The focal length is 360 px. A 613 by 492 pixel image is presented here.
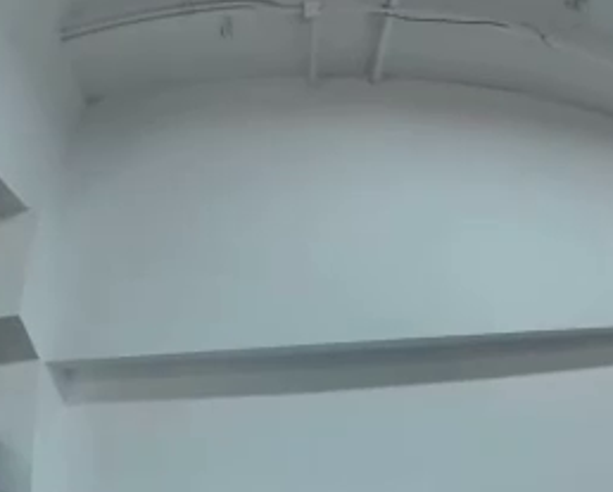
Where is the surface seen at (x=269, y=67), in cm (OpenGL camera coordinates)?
(-19.9, 107.3, -215.6)

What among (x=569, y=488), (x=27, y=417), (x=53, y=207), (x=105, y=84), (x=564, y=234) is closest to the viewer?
(x=27, y=417)

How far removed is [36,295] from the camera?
122.8 cm

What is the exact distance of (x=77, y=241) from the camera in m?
1.516

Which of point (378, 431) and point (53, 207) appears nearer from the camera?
point (378, 431)

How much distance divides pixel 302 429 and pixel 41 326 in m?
1.156

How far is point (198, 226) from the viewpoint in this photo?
1.571 metres

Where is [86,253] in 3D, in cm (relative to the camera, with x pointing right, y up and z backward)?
(-99.0, 1.1, -147.9)

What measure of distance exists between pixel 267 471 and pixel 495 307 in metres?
1.152

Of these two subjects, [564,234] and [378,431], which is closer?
[378,431]

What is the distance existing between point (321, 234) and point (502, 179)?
105.8 centimetres

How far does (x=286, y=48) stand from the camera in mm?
2068

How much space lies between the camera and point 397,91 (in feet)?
7.286

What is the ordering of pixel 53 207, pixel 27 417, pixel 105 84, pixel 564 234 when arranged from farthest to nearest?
pixel 105 84 → pixel 564 234 → pixel 53 207 → pixel 27 417

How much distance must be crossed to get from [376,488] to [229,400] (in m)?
0.685

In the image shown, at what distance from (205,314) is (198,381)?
0.288 meters

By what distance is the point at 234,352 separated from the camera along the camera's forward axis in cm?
131.2

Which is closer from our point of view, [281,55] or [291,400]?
[291,400]

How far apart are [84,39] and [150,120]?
612 millimetres

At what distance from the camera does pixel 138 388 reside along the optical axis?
1306 millimetres

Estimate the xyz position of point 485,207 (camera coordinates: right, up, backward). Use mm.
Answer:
(872, 214, -1739)

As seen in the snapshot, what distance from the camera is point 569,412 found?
4.429ft

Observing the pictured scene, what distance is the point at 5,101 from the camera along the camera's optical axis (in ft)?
4.247
